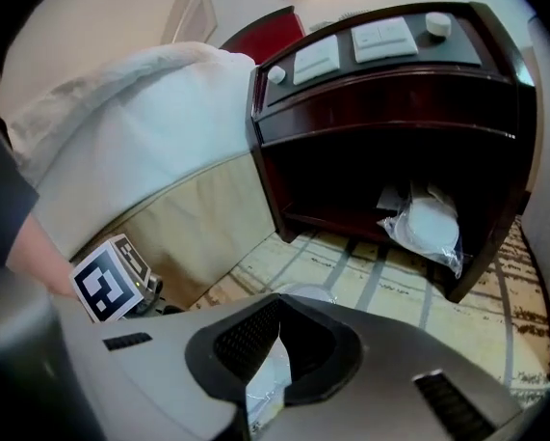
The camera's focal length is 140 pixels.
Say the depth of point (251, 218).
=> 43 cm or so.
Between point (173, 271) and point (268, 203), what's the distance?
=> That's roughly 33 cm.
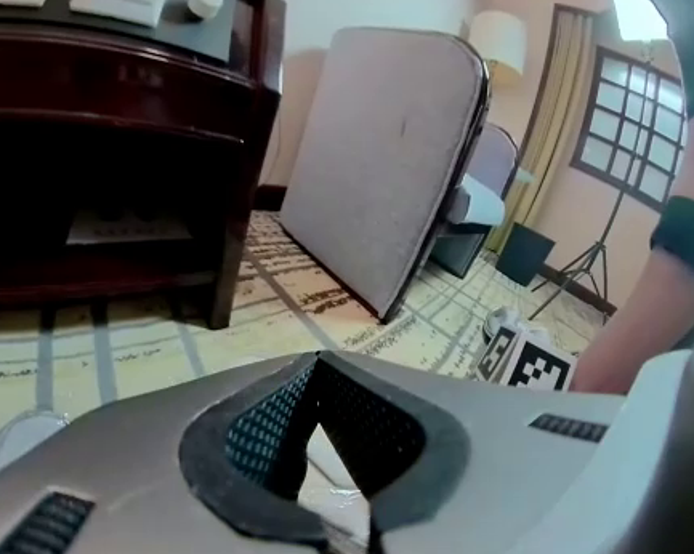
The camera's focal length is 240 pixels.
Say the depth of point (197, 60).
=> 15 cm or so.
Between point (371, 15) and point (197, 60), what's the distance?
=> That's roughly 105 cm.
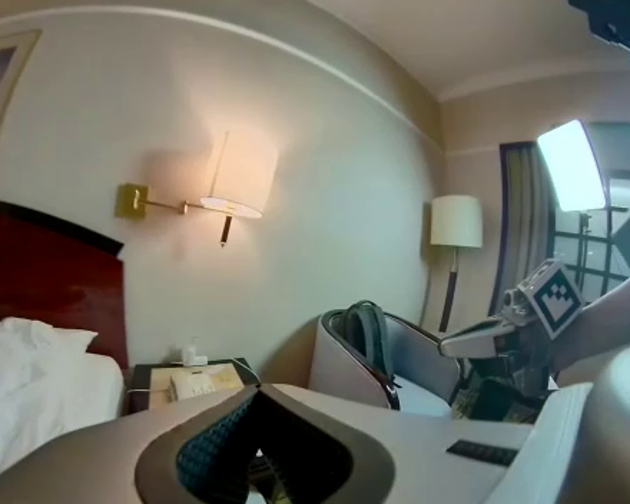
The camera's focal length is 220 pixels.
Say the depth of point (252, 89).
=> 91 cm or so.
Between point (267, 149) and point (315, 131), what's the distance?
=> That's roughly 53 cm.
